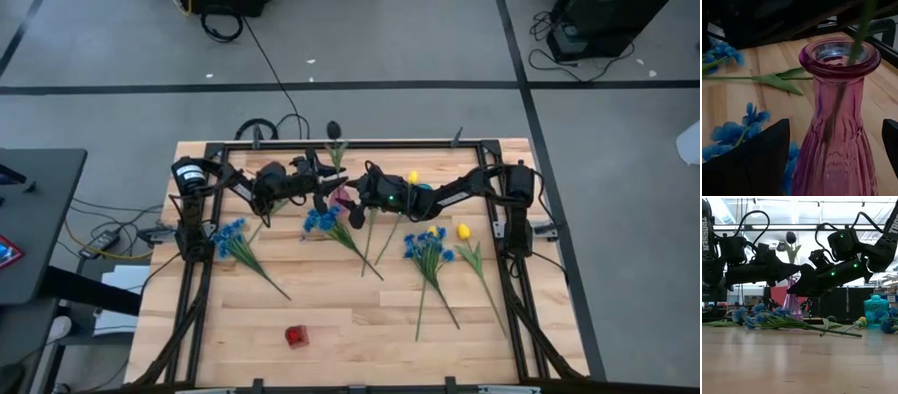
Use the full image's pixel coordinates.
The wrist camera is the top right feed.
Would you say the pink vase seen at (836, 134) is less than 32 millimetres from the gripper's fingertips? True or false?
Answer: True
